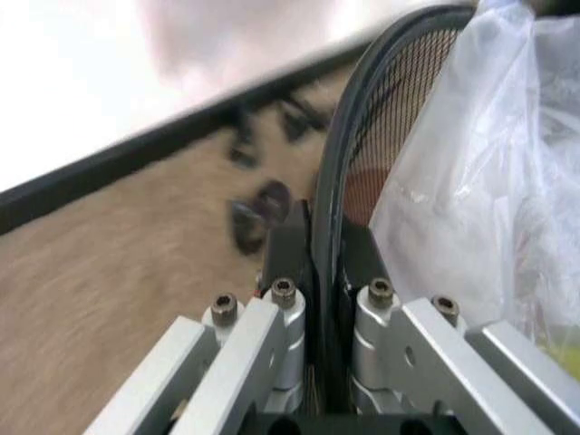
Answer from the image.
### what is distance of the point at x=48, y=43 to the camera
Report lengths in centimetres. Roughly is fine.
26 centimetres

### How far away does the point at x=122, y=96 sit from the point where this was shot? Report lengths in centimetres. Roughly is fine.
32 centimetres

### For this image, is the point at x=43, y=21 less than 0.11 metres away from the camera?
no

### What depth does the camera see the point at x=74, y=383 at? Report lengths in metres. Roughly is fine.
0.33 metres

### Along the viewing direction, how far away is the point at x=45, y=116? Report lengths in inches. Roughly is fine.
11 inches

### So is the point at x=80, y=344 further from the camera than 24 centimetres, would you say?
yes

